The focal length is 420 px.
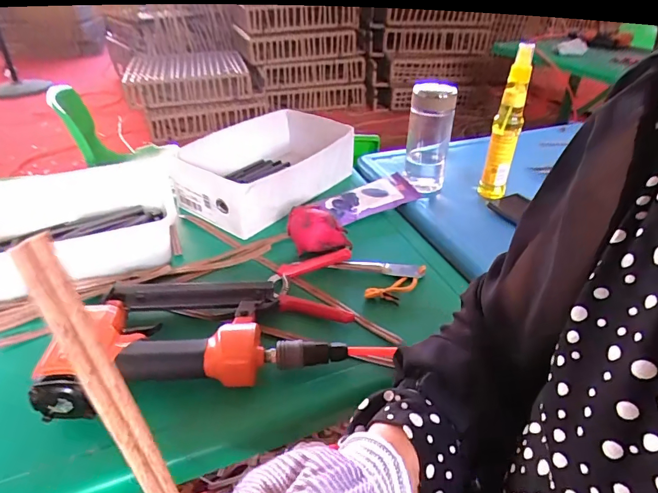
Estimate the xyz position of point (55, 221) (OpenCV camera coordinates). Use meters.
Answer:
(-0.418, -0.038, 0.639)

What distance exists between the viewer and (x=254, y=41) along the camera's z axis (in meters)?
1.969

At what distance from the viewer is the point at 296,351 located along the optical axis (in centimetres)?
41.7

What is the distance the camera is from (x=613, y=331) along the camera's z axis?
19.2cm

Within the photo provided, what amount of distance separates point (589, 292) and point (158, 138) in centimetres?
214.8

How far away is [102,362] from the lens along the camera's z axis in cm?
12.6

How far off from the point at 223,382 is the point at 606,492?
1.047 feet

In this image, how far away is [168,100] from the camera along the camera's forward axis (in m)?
2.014

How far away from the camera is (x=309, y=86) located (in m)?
1.875

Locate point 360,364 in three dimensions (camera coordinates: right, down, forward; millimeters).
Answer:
(33, 124, 436)

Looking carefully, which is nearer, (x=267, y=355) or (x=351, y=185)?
(x=267, y=355)

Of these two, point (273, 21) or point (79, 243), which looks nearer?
point (79, 243)

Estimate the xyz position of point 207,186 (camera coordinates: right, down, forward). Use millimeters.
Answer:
(-175, -87, 603)

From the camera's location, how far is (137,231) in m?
0.519

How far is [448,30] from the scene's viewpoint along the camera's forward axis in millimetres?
1894

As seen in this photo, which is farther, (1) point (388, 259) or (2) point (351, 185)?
(2) point (351, 185)

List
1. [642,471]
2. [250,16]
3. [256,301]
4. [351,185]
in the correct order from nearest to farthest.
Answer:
[642,471], [256,301], [351,185], [250,16]

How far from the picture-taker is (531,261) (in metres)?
0.279

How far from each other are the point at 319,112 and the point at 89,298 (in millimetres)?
1721

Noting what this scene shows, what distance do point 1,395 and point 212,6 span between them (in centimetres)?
255.1

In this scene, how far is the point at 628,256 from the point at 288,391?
1.050 feet

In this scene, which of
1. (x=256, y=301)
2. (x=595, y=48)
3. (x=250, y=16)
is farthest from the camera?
(x=250, y=16)

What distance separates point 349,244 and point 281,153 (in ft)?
1.181
